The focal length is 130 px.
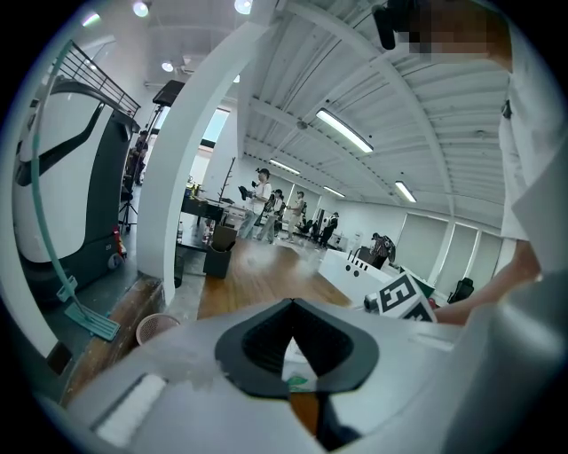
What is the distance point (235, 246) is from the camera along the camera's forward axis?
2.396 feet

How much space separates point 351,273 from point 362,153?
2501mm

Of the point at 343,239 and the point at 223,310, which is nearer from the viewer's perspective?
the point at 223,310

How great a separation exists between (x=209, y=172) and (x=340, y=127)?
4.914 metres

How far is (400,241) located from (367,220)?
1248 millimetres

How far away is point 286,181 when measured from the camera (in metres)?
4.486

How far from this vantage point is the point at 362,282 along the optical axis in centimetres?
181.6

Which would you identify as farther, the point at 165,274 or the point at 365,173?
the point at 365,173

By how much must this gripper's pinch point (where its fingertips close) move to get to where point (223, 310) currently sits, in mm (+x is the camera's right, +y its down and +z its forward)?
(-170, 153, 180)

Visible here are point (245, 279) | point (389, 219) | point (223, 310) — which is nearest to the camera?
point (223, 310)

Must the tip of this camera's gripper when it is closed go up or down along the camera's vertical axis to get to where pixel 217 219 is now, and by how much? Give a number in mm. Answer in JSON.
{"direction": "up", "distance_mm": 153}

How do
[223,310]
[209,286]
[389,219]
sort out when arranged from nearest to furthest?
[223,310] → [209,286] → [389,219]

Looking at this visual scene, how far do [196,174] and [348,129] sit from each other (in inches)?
221.68

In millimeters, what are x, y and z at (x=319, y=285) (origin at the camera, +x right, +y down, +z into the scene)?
(154, 271, 614)

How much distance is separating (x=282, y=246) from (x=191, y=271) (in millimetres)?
1207

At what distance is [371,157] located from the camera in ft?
8.069

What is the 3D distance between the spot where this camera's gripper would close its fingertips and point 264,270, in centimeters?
51.0

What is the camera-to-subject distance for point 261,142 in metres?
3.666

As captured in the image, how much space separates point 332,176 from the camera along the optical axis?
4.309m

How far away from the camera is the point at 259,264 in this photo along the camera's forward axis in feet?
2.039

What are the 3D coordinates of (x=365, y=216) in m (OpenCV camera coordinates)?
(2.587, -0.421, 4.085)

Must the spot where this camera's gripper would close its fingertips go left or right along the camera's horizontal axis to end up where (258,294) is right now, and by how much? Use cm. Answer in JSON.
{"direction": "left", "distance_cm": 10.1}

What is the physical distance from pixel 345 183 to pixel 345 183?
0.192 ft

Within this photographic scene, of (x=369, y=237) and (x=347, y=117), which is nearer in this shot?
(x=347, y=117)

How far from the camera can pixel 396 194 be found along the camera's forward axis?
3379 millimetres

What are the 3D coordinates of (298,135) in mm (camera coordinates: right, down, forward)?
(264, -2214, 2756)

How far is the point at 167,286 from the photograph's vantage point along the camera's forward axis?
2.549ft
